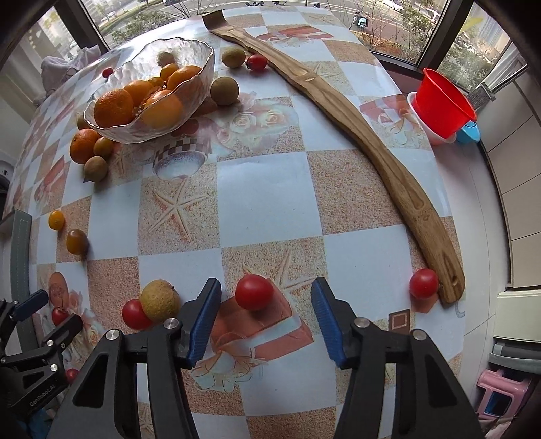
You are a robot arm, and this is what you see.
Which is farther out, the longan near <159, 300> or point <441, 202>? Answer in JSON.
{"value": "point <441, 202>"}

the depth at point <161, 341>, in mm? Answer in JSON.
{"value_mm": 63}

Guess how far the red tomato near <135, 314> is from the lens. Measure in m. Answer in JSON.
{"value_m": 0.107}

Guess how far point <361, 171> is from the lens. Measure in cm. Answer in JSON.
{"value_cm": 13.9}

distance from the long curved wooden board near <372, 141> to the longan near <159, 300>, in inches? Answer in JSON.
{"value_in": 7.1}

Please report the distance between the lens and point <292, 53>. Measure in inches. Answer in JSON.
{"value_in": 6.8}

